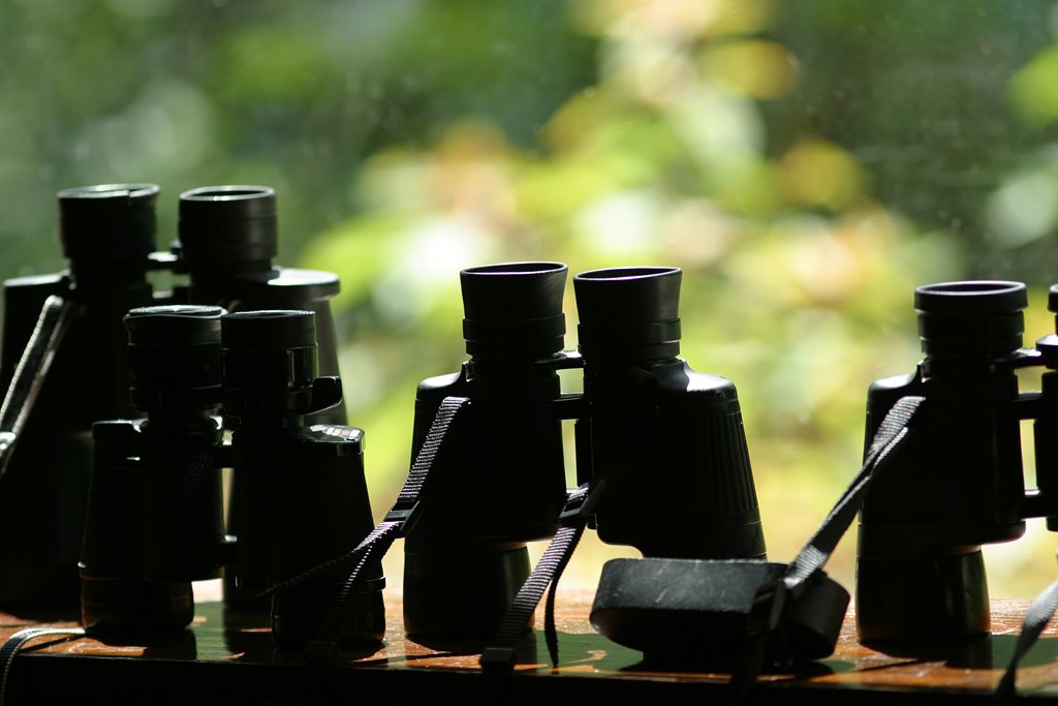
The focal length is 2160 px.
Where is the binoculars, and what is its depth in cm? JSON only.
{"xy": [614, 434], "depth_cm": 80.8}
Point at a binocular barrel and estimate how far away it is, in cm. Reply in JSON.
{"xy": [490, 453], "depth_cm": 82.4}
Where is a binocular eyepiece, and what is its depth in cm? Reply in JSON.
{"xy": [628, 313], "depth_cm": 79.6}
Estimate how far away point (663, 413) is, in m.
0.799
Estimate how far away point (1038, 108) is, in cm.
107.1
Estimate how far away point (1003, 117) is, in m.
1.087
